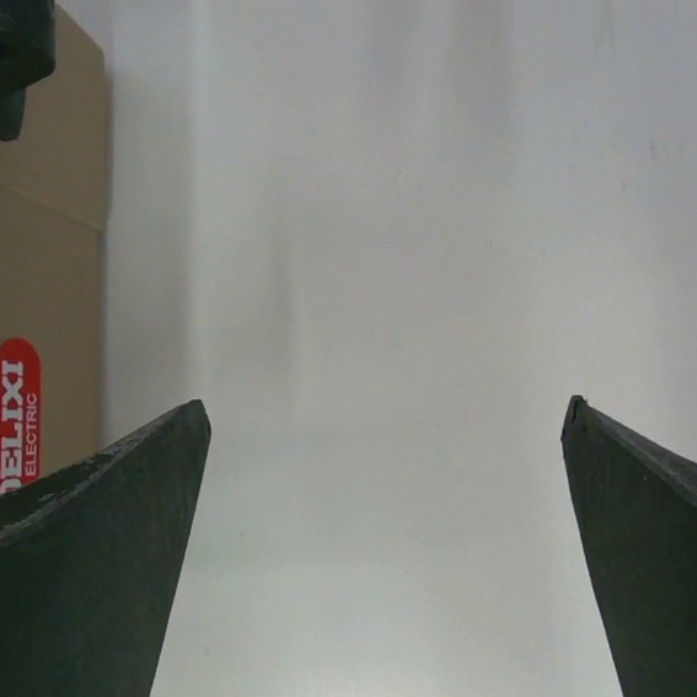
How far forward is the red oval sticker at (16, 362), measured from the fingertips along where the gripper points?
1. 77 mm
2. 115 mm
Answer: 1
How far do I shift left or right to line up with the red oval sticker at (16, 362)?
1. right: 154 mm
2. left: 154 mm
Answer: 2
